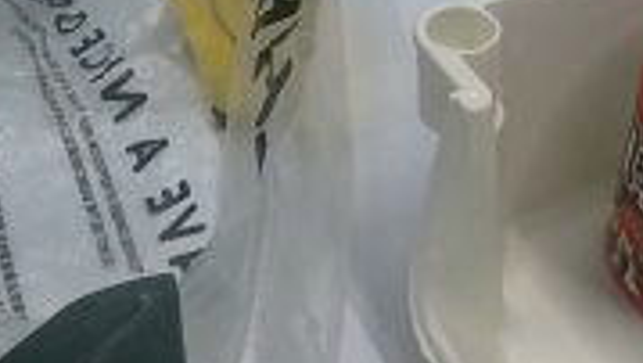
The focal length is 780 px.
3D distance between the spot at pixel (26, 213) and the spot at pixel (292, 210) (inches): 4.0
farther from lens, the spot at pixel (522, 106) or the spot at pixel (195, 59): spot at pixel (195, 59)
greater camera distance (the spot at pixel (281, 199), the spot at pixel (26, 213)): spot at pixel (26, 213)
the spot at pixel (184, 91) distance from lens (inches): 11.3
the spot at pixel (378, 303) camera range (inches): 8.6
distance camera to the spot at pixel (292, 210) (inches): 7.7
